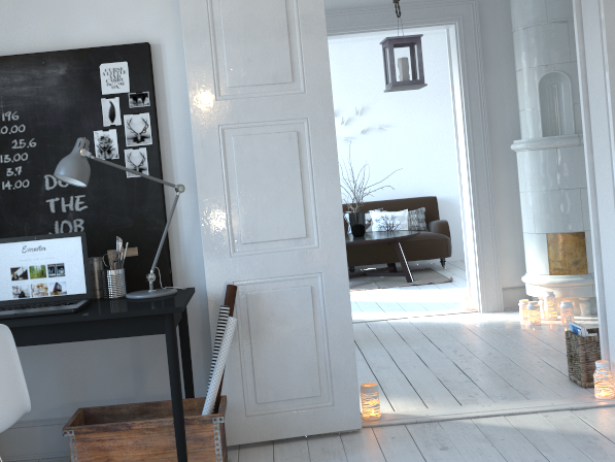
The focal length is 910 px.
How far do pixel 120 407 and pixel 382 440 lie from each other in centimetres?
119

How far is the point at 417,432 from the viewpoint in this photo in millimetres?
4274

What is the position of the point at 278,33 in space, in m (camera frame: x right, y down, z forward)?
(-0.13, -0.91, 4.17)

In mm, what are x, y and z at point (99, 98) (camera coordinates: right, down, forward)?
(-971, -618, 4197)

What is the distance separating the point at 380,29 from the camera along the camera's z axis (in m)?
7.30

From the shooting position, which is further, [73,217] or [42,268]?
[73,217]

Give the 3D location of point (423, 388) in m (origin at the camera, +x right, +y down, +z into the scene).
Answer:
(0.64, 0.86, 5.11)

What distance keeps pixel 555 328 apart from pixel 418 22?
260cm

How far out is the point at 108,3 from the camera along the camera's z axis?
4.23m

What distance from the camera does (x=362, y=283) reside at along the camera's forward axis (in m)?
10.0

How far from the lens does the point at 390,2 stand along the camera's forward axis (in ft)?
24.0

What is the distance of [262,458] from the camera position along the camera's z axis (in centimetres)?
406

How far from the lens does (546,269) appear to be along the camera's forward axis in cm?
698

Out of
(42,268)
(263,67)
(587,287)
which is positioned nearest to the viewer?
(42,268)

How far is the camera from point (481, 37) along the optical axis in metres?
7.36

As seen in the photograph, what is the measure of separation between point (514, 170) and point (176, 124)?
3.89m

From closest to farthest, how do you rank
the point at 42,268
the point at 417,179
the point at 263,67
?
the point at 42,268
the point at 263,67
the point at 417,179

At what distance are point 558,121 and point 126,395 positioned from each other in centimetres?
414

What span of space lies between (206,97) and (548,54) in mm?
3604

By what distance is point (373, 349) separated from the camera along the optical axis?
631 cm

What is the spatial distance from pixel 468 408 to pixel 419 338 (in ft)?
6.54

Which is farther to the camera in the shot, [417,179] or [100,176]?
[417,179]
